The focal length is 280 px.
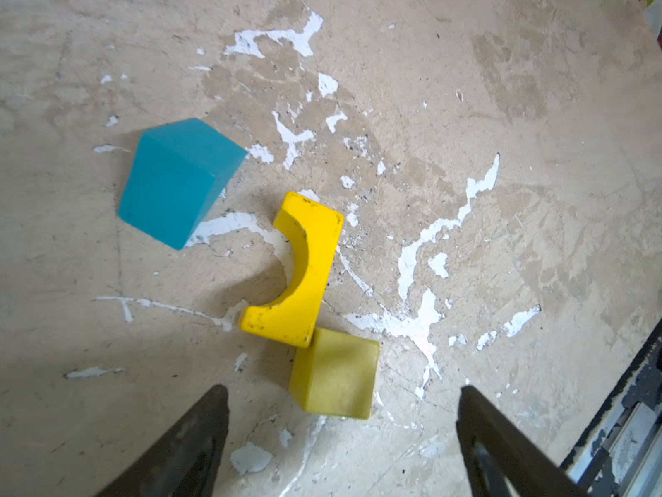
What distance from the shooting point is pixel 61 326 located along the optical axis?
11.4 centimetres

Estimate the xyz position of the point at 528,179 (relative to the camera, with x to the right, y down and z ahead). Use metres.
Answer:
(0.166, -0.054, 0.224)

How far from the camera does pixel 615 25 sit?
0.33 meters

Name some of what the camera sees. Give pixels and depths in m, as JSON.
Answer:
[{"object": "cube", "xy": [334, 374], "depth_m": 0.115}, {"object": "arch block", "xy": [305, 271], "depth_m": 0.122}]

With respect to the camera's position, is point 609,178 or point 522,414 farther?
point 609,178

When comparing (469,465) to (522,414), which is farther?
(522,414)

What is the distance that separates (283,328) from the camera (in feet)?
0.37

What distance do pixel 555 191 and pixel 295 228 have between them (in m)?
0.24

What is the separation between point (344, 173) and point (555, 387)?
0.679 feet

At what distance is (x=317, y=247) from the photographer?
12.3cm

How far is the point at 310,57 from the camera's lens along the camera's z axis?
0.567 ft

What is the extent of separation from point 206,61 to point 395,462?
223 mm

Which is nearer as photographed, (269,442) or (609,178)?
(269,442)

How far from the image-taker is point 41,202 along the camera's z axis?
0.12m

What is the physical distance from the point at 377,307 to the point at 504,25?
0.28 meters

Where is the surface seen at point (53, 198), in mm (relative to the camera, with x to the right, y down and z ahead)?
(-114, -20, 120)

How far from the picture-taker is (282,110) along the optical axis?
6.33 inches

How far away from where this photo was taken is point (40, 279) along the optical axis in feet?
0.38
